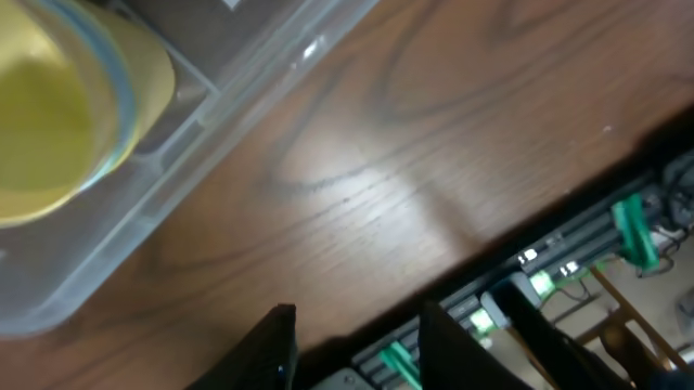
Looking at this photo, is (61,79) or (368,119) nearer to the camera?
(61,79)

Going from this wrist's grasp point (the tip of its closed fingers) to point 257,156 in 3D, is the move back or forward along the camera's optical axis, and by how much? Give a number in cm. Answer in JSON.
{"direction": "forward", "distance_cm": 15.1}

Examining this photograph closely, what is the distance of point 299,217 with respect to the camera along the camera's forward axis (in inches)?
10.64

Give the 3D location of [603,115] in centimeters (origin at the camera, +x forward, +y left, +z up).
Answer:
(27.3, -19.8, 6.3)

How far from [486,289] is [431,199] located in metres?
0.10

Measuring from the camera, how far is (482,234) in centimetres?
30.3

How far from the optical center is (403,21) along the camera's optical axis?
0.22 meters

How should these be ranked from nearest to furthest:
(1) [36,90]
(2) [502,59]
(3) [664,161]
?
(1) [36,90] < (2) [502,59] < (3) [664,161]

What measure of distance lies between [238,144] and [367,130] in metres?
0.09

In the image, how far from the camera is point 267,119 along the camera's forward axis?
0.775 feet

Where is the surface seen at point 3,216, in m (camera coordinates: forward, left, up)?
(0.111, 0.110, -0.006)

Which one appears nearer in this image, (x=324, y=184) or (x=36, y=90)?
(x=36, y=90)

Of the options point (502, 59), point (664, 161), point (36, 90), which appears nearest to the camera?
point (36, 90)

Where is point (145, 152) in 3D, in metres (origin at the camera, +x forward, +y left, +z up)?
(0.233, 0.136, 0.029)

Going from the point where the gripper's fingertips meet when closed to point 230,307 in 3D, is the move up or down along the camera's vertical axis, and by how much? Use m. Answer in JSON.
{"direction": "down", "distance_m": 0.060}

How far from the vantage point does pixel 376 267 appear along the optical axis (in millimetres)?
301

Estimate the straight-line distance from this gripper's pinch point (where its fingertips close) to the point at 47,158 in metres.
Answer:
0.11

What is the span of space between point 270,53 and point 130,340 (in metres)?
0.26

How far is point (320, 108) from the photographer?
239 mm

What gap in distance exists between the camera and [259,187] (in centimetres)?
25.6

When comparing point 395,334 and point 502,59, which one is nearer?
point 502,59

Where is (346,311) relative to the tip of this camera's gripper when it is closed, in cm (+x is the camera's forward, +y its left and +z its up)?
(22.1, 0.2, -7.0)

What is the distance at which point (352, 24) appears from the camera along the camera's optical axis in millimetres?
220

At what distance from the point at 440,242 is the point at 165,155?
222 mm

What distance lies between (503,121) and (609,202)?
4.59 inches

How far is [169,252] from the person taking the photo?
0.27 meters

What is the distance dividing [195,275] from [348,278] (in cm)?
12.3
